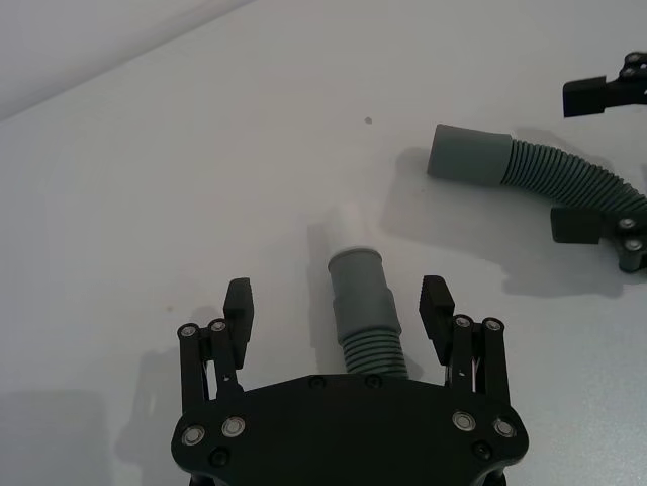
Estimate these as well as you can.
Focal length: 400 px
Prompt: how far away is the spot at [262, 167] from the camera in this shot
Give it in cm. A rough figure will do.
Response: About 27 cm.

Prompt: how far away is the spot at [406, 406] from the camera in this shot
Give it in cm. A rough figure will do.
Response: About 11 cm.

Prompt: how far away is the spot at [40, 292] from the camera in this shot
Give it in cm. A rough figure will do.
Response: About 24 cm.

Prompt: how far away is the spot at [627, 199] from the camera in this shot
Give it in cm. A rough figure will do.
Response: About 21 cm.

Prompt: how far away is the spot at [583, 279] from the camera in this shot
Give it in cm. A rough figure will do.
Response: About 22 cm.

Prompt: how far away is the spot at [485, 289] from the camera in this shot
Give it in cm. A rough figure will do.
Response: About 22 cm.

